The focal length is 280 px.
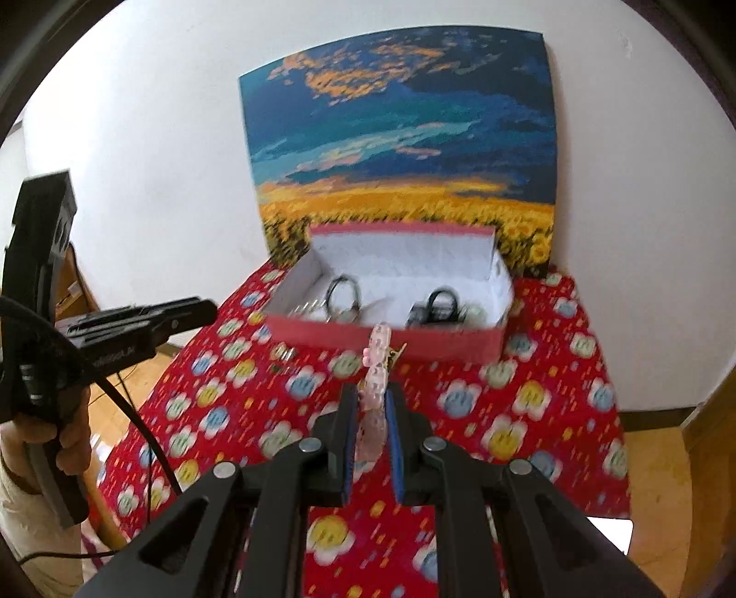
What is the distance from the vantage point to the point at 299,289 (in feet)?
1.339

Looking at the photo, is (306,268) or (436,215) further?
(306,268)

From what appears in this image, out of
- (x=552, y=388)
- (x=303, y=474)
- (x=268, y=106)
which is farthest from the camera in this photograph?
(x=268, y=106)

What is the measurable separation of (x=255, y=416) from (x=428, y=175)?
1.236ft

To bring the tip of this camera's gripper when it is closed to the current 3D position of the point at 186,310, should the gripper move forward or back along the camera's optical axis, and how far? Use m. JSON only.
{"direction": "forward", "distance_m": 0.030}

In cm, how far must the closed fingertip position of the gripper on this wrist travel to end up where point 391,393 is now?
2.4

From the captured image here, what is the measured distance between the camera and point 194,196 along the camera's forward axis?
1.800 ft

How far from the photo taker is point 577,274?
39.6 cm

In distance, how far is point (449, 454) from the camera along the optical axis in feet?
0.225

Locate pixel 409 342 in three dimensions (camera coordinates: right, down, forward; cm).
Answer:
(4.0, 2.4, 27.9)

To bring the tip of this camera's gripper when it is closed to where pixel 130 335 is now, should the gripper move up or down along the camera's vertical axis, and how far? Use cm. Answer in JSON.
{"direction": "up", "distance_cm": 2.8}

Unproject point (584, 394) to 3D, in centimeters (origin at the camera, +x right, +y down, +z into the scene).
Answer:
(21.8, 7.7, 21.7)

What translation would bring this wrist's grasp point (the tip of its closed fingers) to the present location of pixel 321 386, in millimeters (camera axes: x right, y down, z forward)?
(-51, 35, 159)

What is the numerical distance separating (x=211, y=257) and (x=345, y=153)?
0.481 metres

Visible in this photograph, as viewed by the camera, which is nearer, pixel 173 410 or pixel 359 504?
pixel 359 504

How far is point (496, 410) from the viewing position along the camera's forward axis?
23.4 centimetres

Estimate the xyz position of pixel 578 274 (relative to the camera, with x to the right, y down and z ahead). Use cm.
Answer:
(37.0, -7.9, 39.5)

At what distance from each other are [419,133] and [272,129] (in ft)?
0.796

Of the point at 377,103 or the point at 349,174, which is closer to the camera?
the point at 377,103

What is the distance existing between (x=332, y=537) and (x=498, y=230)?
416mm

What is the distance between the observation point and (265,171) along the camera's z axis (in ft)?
1.384

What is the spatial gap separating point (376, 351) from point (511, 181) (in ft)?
1.104

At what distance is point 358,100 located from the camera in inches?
12.46

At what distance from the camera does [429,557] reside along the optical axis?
144 mm

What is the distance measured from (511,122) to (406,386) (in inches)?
14.30

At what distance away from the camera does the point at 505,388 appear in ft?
0.814

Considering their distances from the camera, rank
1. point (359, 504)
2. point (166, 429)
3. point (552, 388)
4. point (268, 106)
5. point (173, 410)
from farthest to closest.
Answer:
point (268, 106) > point (173, 410) > point (166, 429) > point (552, 388) > point (359, 504)
